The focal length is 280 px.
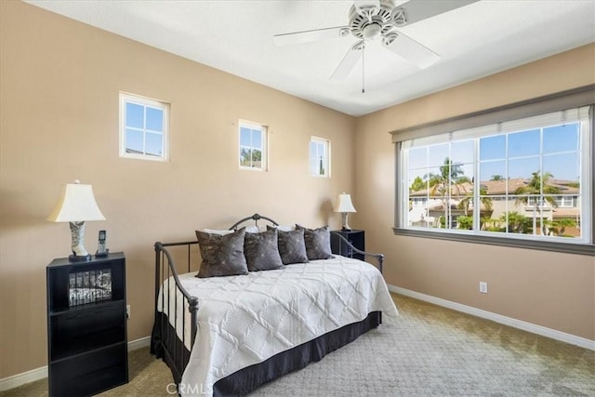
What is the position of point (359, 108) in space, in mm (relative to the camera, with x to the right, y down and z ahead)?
(932, -1360, 4180)

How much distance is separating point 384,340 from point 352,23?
260 cm

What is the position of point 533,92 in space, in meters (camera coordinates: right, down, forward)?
(2.35, -1.05, 2.76)

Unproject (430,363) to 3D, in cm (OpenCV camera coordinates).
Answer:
(107, 132, 223)

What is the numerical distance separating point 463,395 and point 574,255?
5.75ft

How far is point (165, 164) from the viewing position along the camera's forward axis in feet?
8.60

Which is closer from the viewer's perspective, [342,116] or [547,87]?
[547,87]

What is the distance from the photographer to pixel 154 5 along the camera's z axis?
201cm

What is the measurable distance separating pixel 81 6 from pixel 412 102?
362 cm

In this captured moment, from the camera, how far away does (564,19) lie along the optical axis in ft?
6.97

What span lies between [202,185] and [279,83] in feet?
5.05

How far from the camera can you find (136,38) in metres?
2.44

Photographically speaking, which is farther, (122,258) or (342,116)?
(342,116)

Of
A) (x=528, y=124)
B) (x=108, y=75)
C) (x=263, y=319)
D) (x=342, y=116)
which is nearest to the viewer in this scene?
(x=263, y=319)

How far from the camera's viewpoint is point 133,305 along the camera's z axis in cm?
243

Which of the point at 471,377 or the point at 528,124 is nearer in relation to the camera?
the point at 471,377

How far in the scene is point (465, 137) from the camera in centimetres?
330

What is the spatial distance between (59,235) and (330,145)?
10.9 ft

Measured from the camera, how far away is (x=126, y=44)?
2.42 metres

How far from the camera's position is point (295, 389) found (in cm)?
192

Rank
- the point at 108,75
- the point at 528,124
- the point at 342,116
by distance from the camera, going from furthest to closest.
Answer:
the point at 342,116, the point at 528,124, the point at 108,75

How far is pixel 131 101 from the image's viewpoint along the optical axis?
252 cm

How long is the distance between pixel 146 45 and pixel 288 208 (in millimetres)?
2277
